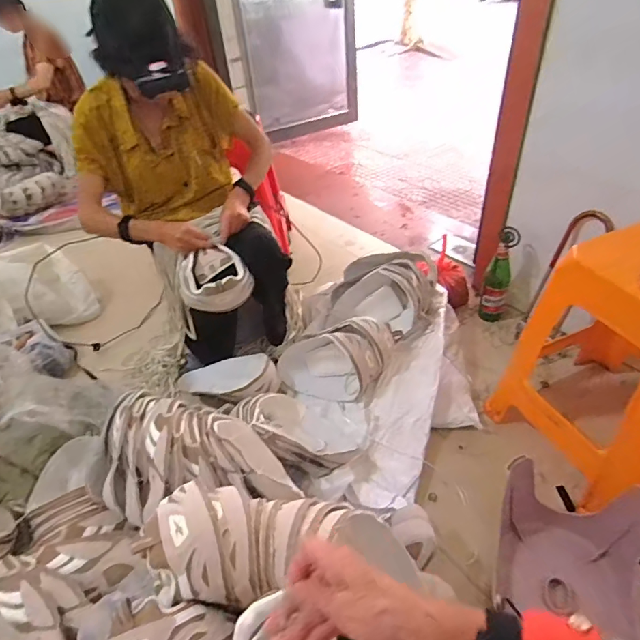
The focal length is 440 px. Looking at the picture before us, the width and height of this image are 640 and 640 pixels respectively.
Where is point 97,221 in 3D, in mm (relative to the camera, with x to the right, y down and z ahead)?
(-545, -242, 1071)

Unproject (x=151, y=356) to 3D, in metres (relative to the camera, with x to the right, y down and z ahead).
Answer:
(-0.514, 0.111, 1.329)

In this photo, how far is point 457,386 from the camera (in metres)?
1.100

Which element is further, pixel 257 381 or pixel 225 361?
pixel 225 361

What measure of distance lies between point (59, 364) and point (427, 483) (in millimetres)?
1098

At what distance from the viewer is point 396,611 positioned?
328 millimetres

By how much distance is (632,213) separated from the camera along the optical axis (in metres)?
1.129

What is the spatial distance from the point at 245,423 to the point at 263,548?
0.365m

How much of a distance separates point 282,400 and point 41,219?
1.928 meters

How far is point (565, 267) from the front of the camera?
0.795 m

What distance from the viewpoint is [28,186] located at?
2171 millimetres

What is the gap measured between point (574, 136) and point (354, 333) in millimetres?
781

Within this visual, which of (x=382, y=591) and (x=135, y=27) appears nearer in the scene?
(x=382, y=591)

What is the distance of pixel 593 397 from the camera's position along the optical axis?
1.230m

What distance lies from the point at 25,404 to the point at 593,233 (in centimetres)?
141.7

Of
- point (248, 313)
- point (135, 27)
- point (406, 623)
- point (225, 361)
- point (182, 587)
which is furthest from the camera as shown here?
point (248, 313)

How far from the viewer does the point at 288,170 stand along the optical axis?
229.8 centimetres

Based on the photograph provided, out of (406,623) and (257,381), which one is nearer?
(406,623)

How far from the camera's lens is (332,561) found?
0.356 meters

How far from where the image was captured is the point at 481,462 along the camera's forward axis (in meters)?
1.040

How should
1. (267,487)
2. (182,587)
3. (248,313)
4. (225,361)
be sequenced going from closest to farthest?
(182,587)
(267,487)
(225,361)
(248,313)

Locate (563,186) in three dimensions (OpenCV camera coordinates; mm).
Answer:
(656, -360, 1179)

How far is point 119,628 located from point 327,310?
0.884 metres
